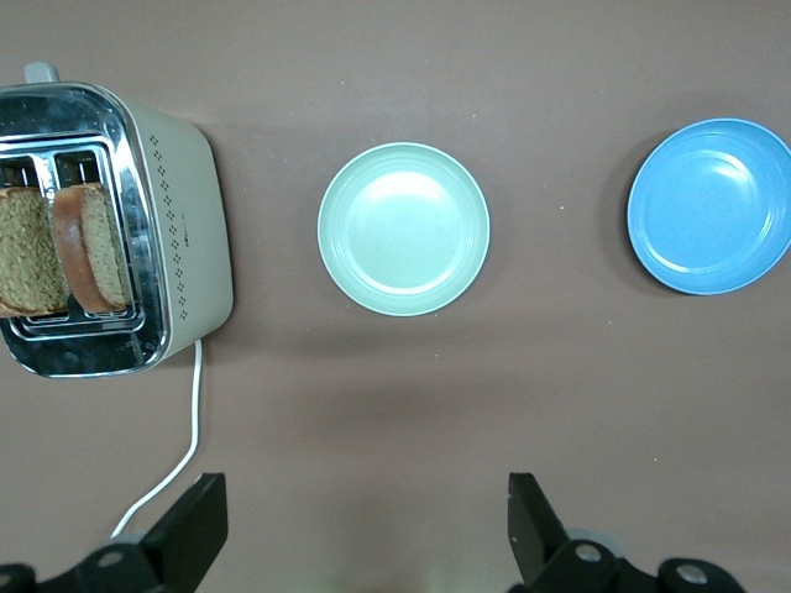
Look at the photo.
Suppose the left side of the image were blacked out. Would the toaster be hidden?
Yes.
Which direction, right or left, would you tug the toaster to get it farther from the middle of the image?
Left.
